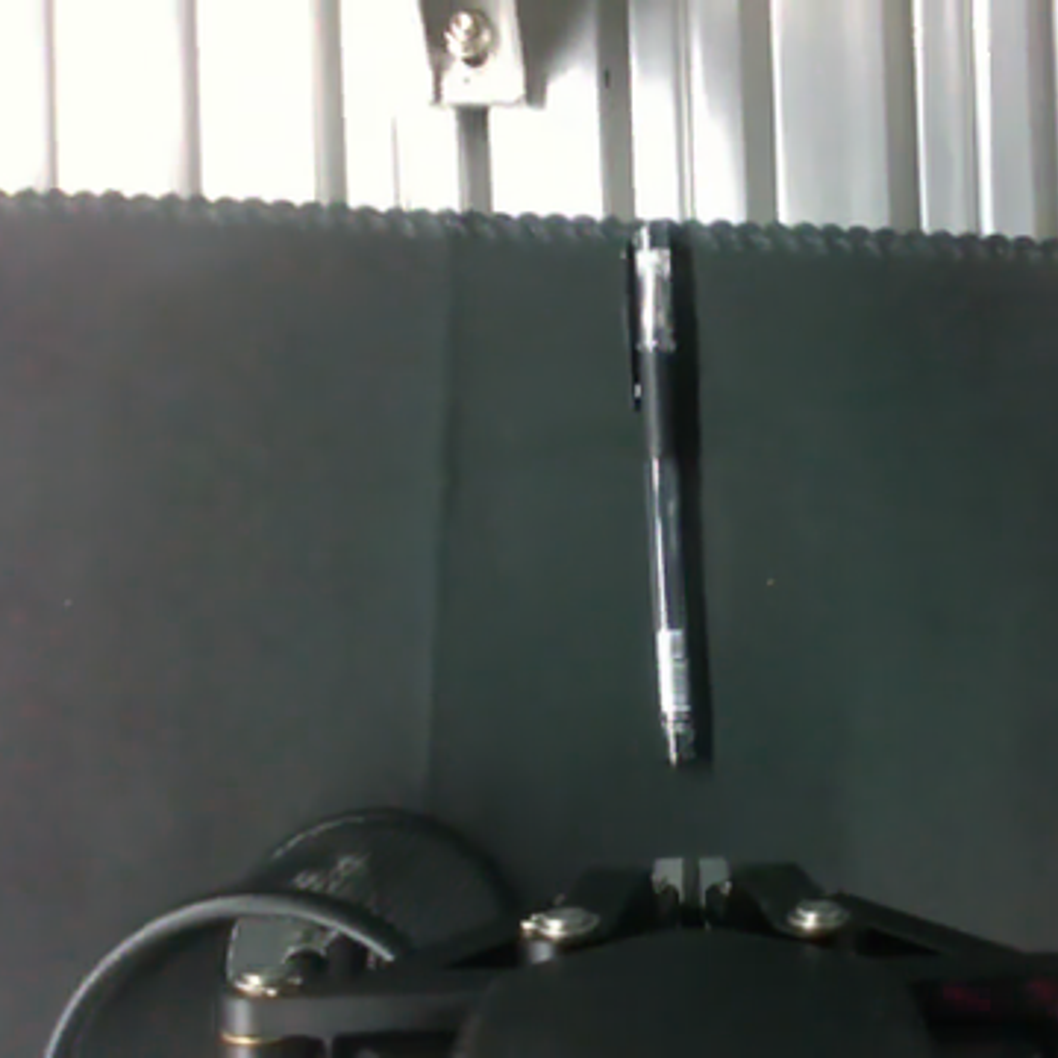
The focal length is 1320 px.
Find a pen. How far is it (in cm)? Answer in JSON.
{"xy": [653, 365], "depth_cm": 36.4}
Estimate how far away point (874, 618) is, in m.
0.363
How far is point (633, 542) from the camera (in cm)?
36.4
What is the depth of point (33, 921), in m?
0.360
